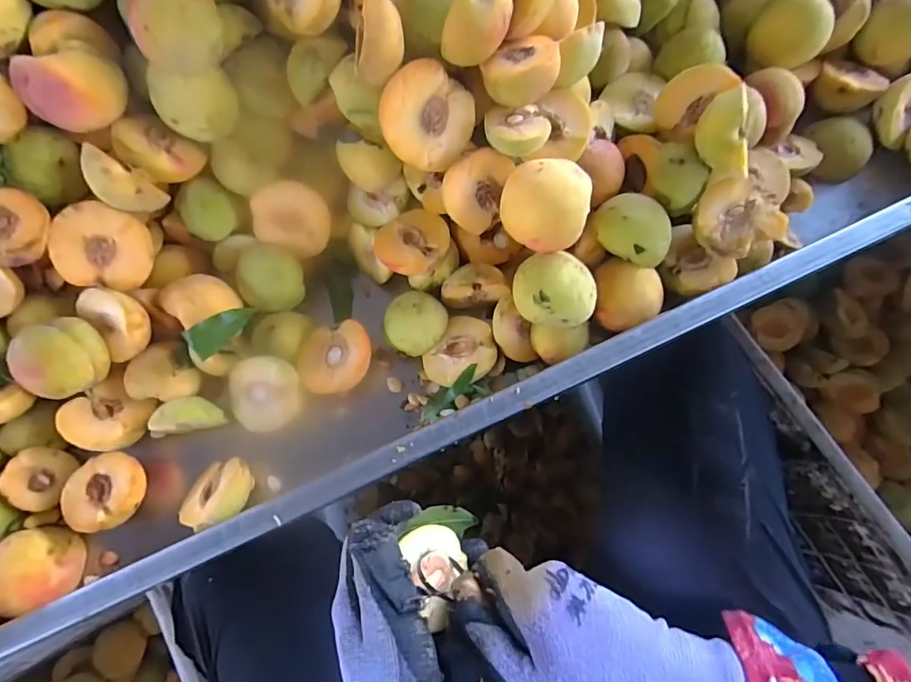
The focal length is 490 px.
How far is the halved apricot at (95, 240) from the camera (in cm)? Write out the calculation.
Edges: (47, 247), (154, 247)
Real span ≈ 9.2 cm
Span in the image = 154 - 47 = 107 px
Depth = focal length × real span / span in the image = 490 × 9.2 / 107 = 42.1 cm
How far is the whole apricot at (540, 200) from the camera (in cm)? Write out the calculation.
Edges: (545, 158), (545, 253)
Real span ≈ 7.6 cm
Span in the image = 253 - 158 = 95 px
Depth = focal length × real span / span in the image = 490 × 7.6 / 95 = 39.2 cm
